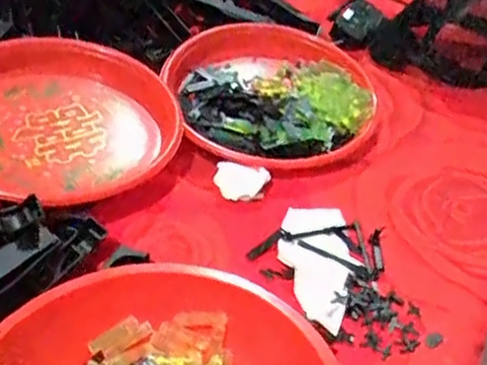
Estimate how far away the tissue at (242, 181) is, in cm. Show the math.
Edge pixels: (212, 180), (270, 180)
Physical size: about 6.1 cm
Size in pixels = 270 - 212 = 58 px
Focal length: about 630 px
Depth = focal length * physical size / size in pixels = 630 * 6.1 / 58 = 66.3 cm
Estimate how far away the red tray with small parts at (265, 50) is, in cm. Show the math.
Edge pixels: (160, 77), (376, 94)
Physical size: about 26.0 cm
Size in pixels = sqrt((376 - 160)^2 + (94 - 77)^2) = 217 px
Depth = focal length * physical size / size in pixels = 630 * 26.0 / 217 = 75.5 cm
